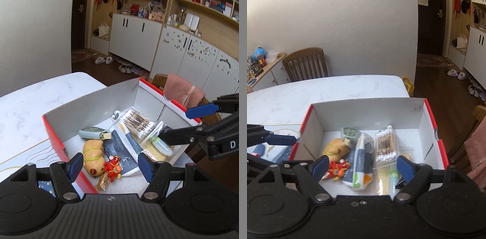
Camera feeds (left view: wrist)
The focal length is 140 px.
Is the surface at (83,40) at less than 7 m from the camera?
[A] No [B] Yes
[B]
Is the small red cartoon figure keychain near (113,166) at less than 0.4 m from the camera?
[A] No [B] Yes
[B]
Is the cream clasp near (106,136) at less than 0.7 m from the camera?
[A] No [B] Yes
[B]
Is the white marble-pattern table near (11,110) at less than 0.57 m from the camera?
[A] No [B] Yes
[B]
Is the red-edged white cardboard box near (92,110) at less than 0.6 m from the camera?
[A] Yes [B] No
[A]
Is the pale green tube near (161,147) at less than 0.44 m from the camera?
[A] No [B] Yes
[B]
